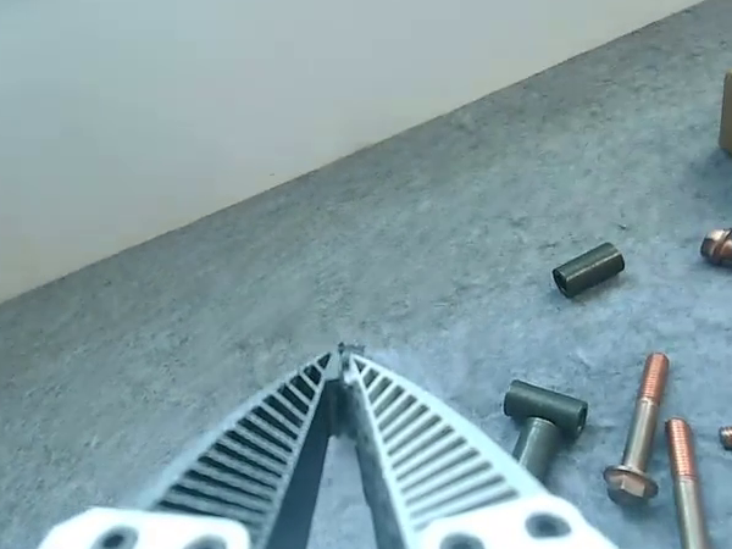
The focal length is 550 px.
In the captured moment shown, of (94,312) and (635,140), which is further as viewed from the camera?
(94,312)

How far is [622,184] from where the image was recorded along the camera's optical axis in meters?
0.354

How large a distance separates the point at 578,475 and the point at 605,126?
26.7cm

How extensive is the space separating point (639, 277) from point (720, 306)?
4.1 centimetres

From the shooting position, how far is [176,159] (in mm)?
481

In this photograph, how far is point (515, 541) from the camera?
7.2 centimetres

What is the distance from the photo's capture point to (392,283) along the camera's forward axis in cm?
36.4

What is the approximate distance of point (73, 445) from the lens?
36.2 centimetres

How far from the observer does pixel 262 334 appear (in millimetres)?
373

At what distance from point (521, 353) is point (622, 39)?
33.8 cm

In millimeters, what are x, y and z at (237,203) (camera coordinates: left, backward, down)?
(120, -512, -66)

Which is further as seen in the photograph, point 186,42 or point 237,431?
point 186,42

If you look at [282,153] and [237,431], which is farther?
[282,153]

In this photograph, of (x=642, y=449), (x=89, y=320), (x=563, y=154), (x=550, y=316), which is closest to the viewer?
(x=642, y=449)

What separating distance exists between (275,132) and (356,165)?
0.251 feet

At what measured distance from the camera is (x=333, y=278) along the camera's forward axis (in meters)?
0.387

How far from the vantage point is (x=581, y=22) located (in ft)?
1.538

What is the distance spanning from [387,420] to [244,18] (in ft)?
1.302

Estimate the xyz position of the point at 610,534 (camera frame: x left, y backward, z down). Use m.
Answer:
(-0.098, -0.220, 0.104)

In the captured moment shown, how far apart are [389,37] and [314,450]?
409 millimetres

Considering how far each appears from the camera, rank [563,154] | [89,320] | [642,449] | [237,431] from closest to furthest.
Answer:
1. [237,431]
2. [642,449]
3. [563,154]
4. [89,320]

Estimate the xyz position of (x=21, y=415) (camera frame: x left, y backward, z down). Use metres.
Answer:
(0.250, -0.403, 0.102)

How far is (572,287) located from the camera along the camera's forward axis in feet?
0.980
